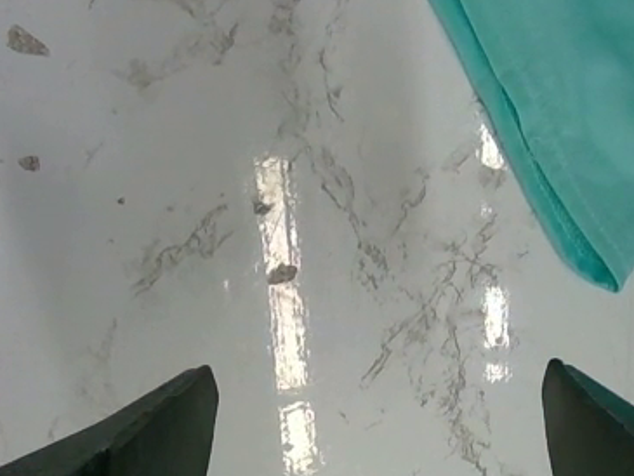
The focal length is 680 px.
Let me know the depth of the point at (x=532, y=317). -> 28.4 centimeters
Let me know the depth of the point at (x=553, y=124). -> 26.9 centimeters
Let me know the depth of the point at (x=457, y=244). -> 26.6 centimeters
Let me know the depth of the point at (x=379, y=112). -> 24.6 centimeters
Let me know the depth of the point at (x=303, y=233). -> 24.3 centimeters
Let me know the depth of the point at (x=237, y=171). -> 23.1 centimeters
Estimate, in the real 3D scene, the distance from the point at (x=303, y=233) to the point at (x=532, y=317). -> 11.2 centimeters
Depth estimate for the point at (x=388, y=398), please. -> 26.4 centimeters
